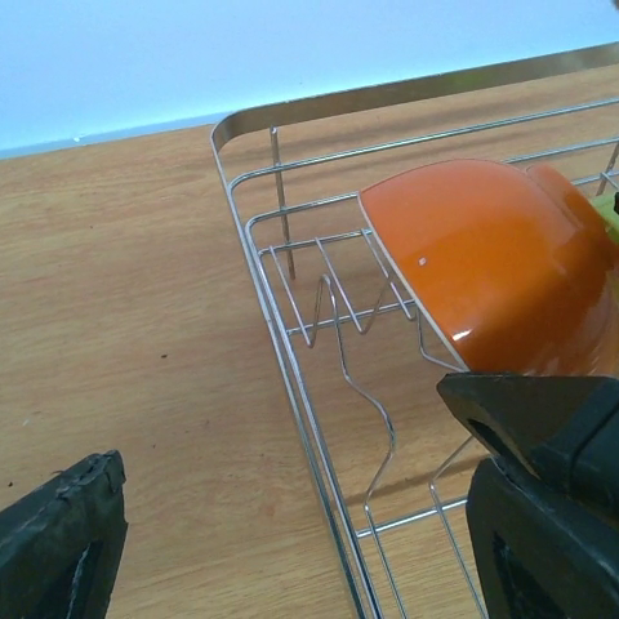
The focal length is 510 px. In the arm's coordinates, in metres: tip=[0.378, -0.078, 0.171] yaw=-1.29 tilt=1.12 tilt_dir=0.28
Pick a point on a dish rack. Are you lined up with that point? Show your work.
Dish rack: at (360, 360)
Spot straight below the gripper: (300, 607)
Offset right in the picture ≈ 0.034 m
Offset up in the picture ≈ 0.126 m
Picture right, in the arm's axes = (cos(yaw), sin(yaw)) = (cos(-1.29), sin(-1.29)) = (0.277, -0.961)
Picture up, in the arm's axes = (-sin(yaw), cos(yaw)) = (0.961, 0.277)
Move = offset right × picture right + offset up × picture up = 0.034 × (0.277, -0.961) + 0.126 × (0.961, 0.277) = (0.131, 0.002) m
New position = tip + move = (0.378, -0.078) + (0.131, 0.002) = (0.509, -0.076) m
Distance to move = √(0.131² + 0.002²) = 0.131 m
Lined up (within 0.02 m)? 0.131 ≥ 0.02, so no
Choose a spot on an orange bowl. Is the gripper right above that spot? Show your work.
Orange bowl: at (503, 254)
Spot straight below the gripper: (300, 607)
Offset right in the picture ≈ 0.057 m
Offset up in the picture ≈ 0.068 m
Picture right, in the arm's axes = (cos(yaw), sin(yaw)) = (cos(-1.29), sin(-1.29)) = (0.277, -0.961)
Picture up, in the arm's axes = (-sin(yaw), cos(yaw)) = (0.961, 0.277)
Move = offset right × picture right + offset up × picture up = 0.057 × (0.277, -0.961) + 0.068 × (0.961, 0.277) = (0.081, -0.036) m
New position = tip + move = (0.378, -0.078) + (0.081, -0.036) = (0.459, -0.114) m
Distance to move = √(0.081² + (-0.036)²) = 0.089 m
Lined up (within 0.02 m)? 0.089 ≥ 0.02, so no
